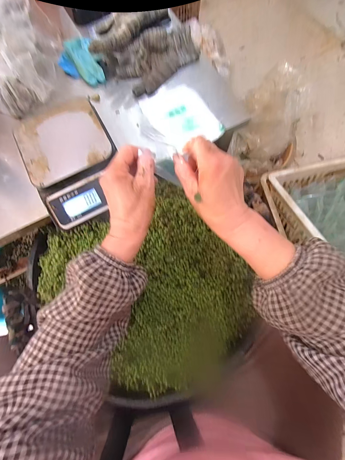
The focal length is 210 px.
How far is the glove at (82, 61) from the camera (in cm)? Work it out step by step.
Opposite edges: (88, 38), (89, 85)
Actual size ≈ 10.0 cm
Size in the image = sqrt((89 - 88)^2 + (85 - 38)^2) = 47 px
Distance from the camera = focal length * actual size / size in the image = 210 * 10.0 / 47 = 44.7 cm
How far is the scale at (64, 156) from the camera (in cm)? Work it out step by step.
Opposite edges: (46, 109), (98, 215)
Actual size ≈ 21.2 cm
Size in the image = sqrt((98 - 46)^2 + (215 - 109)^2) = 118 px
Distance from the camera = focal length * actual size / size in the image = 210 * 21.2 / 118 = 37.7 cm
